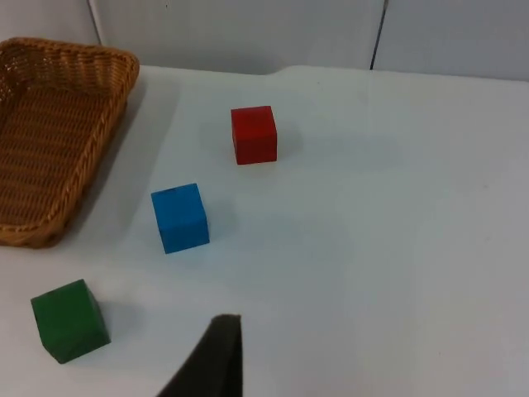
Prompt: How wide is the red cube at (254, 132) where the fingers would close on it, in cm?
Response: 5.1

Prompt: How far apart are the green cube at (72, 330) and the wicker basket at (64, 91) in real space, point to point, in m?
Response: 0.364

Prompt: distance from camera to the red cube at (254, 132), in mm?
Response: 583

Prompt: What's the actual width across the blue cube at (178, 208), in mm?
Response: 50

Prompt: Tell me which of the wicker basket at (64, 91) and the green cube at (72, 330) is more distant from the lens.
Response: wicker basket

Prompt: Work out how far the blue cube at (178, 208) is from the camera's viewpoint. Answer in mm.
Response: 520

